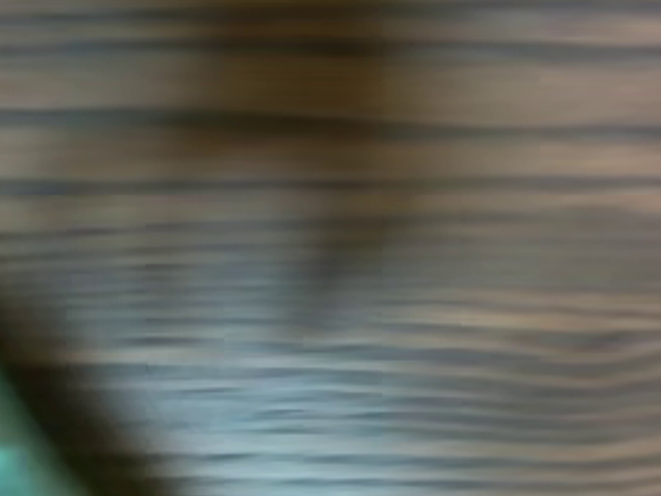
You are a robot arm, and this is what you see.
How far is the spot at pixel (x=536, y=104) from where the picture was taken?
0.108 m
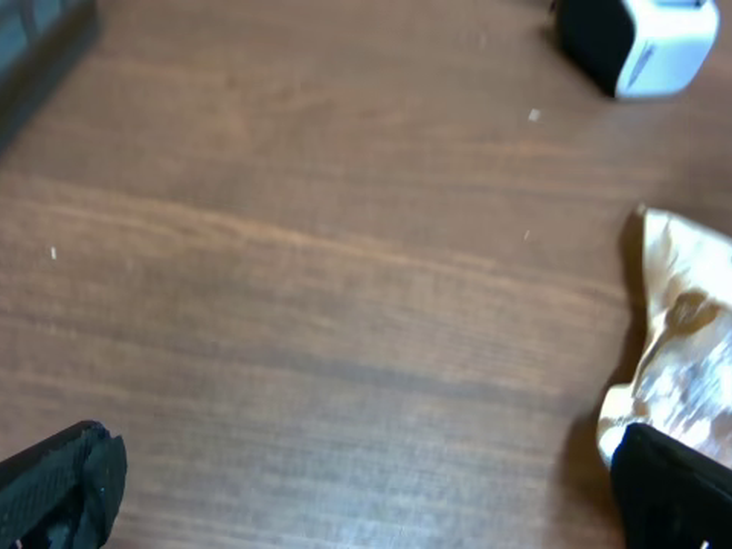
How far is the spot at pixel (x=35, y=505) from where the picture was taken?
0.070 m
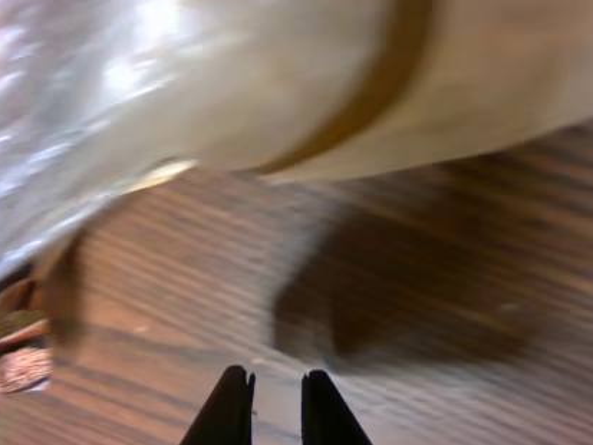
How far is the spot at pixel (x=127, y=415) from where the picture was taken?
0.139 m
